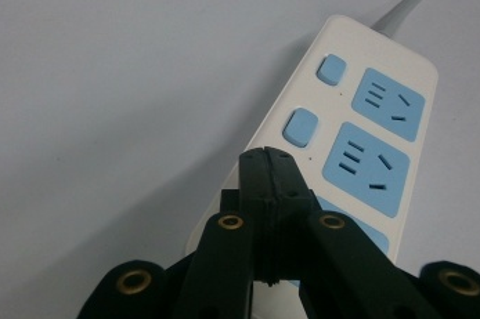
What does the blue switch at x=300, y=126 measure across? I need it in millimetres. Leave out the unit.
11
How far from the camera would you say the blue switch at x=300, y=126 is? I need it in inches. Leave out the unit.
5.1
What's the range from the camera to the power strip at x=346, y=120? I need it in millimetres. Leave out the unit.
137
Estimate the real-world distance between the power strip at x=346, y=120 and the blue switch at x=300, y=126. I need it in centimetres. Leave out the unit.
2.4
